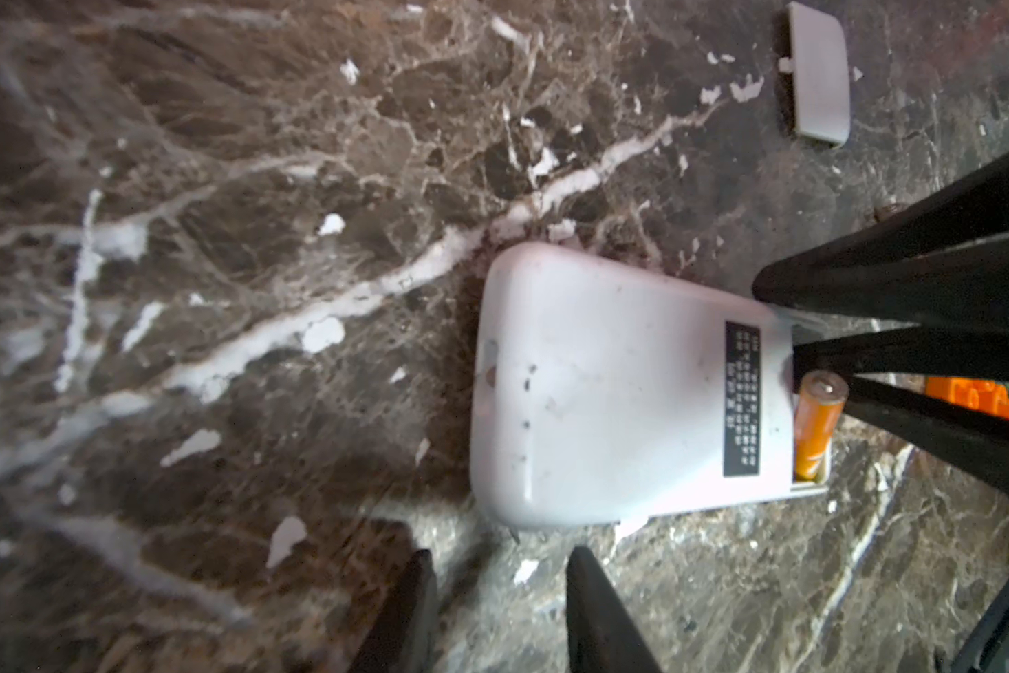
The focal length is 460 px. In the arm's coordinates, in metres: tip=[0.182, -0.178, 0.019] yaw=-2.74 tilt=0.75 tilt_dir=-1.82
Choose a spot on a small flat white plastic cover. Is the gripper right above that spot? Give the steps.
Small flat white plastic cover: at (818, 75)
Spot straight below the gripper: (468, 557)
Error right in the picture: about 0.146 m
Error up in the picture: about 0.143 m
Picture right, in the arm's axes = (cos(yaw), sin(yaw)) = (cos(-2.74), sin(-2.74)) = (-0.920, -0.391)
Picture up, in the arm's axes = (-sin(yaw), cos(yaw)) = (0.391, -0.920)
Move = error right * picture right + error up * picture up = 0.146 * (-0.920, -0.391) + 0.143 * (0.391, -0.920) = (-0.078, -0.189) m
New position = tip + move = (0.182, -0.178) + (-0.078, -0.189) = (0.104, -0.367) m
Length of the move = sqrt((-0.078)^2 + (-0.189)^2) = 0.204 m
Lined up (within 0.02 m)? 0.204 >= 0.02, so no
